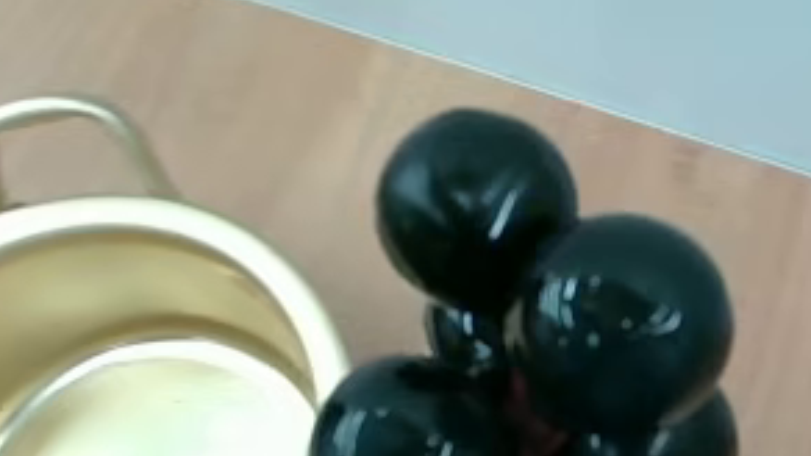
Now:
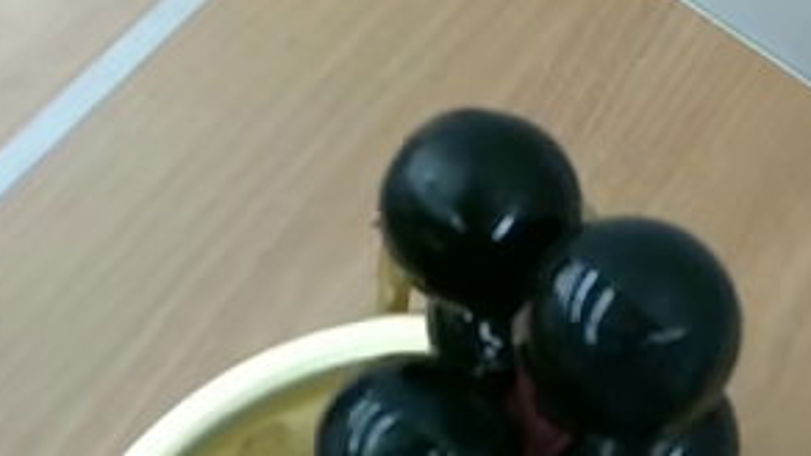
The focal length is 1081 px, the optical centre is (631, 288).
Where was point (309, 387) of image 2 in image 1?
out of view
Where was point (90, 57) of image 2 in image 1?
out of view
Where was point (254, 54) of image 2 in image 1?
out of view
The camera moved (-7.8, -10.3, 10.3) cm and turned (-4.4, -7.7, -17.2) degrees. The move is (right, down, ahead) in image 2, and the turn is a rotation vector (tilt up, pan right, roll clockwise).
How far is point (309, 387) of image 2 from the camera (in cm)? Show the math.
Same point in image 1: out of view, so can't triangulate
Depth by eye: about 23.7 cm
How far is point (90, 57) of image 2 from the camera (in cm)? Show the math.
Same point in image 1: out of view, so can't triangulate
Depth by eye: about 34.7 cm
